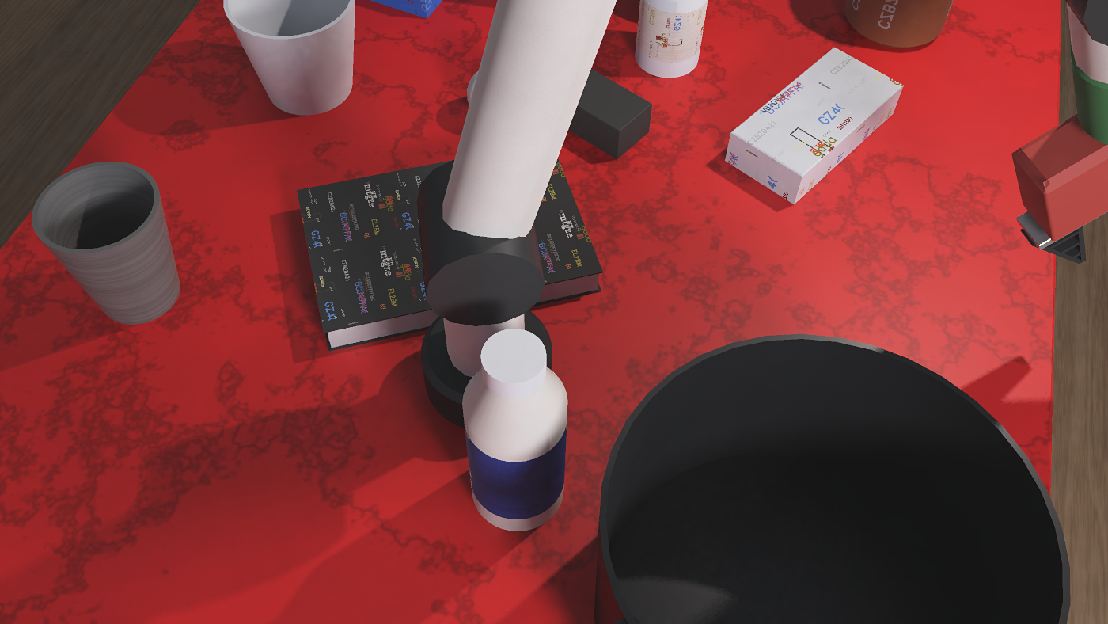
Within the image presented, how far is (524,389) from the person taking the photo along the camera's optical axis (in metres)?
0.473

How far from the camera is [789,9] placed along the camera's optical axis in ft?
2.746

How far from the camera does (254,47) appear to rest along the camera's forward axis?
701mm

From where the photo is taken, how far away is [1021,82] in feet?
2.589

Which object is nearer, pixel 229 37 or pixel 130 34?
pixel 229 37

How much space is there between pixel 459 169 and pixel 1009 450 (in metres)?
0.282

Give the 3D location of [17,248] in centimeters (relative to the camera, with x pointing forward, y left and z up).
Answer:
(68.1, 35.1, 4.2)

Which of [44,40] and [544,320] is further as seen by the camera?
[44,40]

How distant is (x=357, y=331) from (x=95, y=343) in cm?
16.2

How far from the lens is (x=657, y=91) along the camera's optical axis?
30.64 inches

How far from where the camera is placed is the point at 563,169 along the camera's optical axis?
2.395ft

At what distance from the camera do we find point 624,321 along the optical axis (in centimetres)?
65.3

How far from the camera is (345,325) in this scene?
2.046ft

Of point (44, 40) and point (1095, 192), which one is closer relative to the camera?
point (1095, 192)

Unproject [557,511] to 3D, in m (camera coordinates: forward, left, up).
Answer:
(0.576, -0.002, -0.110)

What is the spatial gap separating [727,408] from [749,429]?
0.032 metres

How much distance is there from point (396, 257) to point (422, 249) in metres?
0.143
